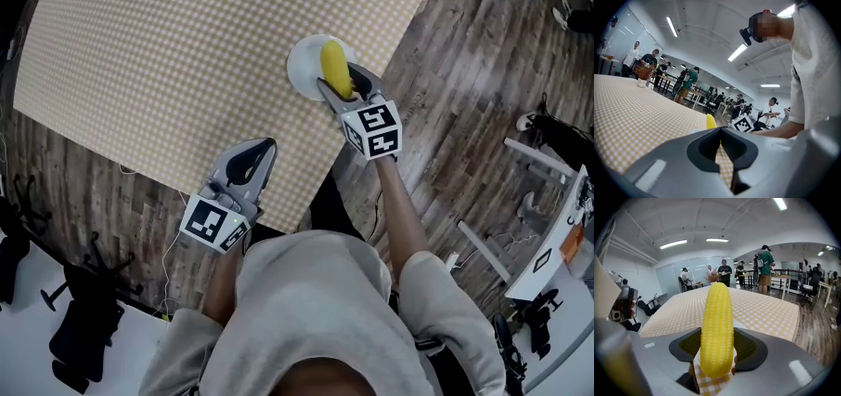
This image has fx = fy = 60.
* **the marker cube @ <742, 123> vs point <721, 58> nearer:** marker cube @ <742, 123>
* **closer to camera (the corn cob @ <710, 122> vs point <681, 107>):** corn cob @ <710, 122>
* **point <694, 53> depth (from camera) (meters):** 2.97
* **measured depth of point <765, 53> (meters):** 1.61
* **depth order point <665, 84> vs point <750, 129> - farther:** point <665, 84>
